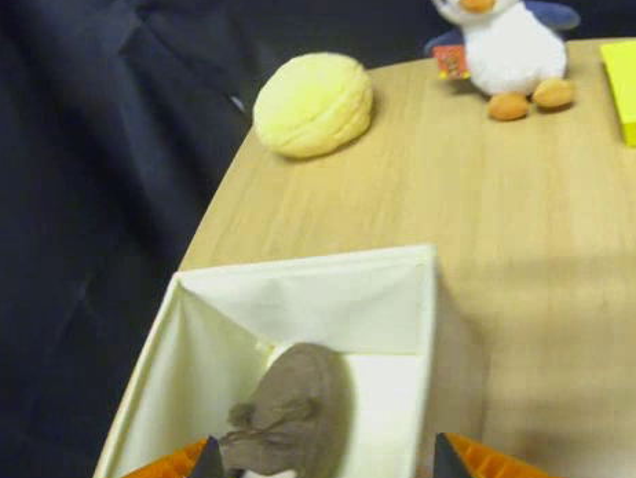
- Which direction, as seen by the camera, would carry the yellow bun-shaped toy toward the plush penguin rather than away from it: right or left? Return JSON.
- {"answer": "right"}
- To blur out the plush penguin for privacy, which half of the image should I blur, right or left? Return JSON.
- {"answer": "right"}
